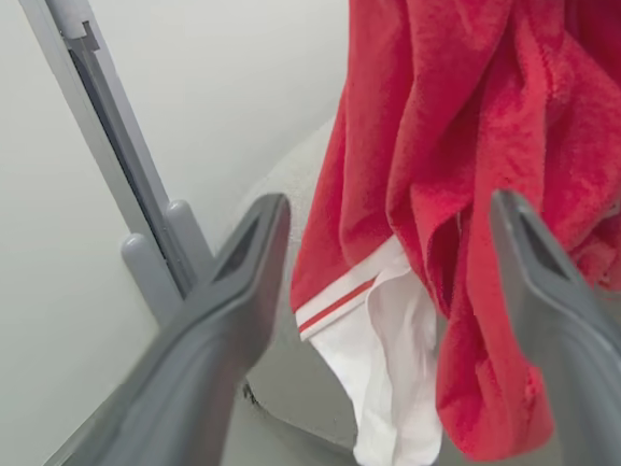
distance from camera to the spot at 184,239? Measure in millimeters. 806 millimetres
Measure how much further back the spot at 245,31 is relative to the spot at 103,314. Measure in millimeters. 110 millimetres
How much farther from the viewer is the spot at 30,149 than the spot at 210,315? Measure in millimeters. 530 millimetres
Which would the camera see as farther away: the spot at 576,353 or the spot at 92,205? the spot at 92,205
How far apart are the spot at 210,315 and the spot at 245,31 in real space, point to point? Measure in millimeters. 826 millimetres
